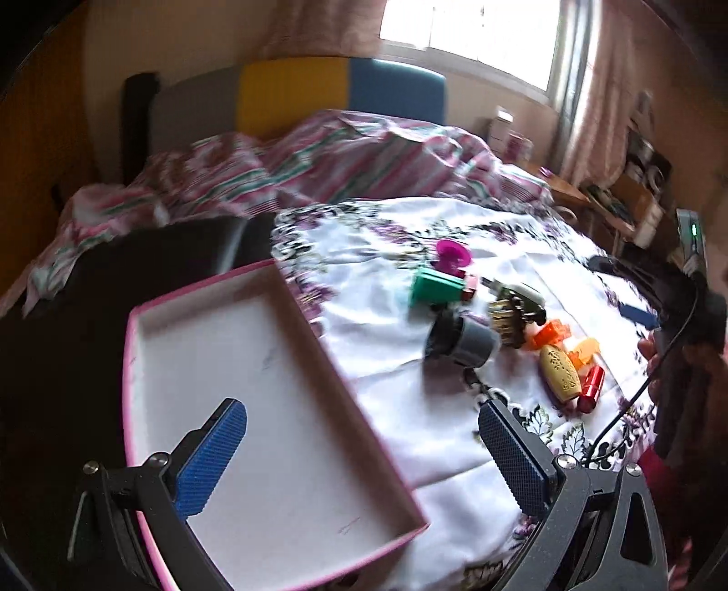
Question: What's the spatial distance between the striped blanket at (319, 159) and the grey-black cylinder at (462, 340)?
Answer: 59.6 cm

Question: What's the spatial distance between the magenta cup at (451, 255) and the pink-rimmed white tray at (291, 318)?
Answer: 21.9 cm

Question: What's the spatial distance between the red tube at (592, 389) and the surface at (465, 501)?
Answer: 19.3 cm

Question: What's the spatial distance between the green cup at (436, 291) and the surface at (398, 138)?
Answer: 46.2 cm

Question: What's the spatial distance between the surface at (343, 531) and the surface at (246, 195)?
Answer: 62.5 cm

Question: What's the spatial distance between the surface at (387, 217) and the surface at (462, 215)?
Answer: 16.2 cm

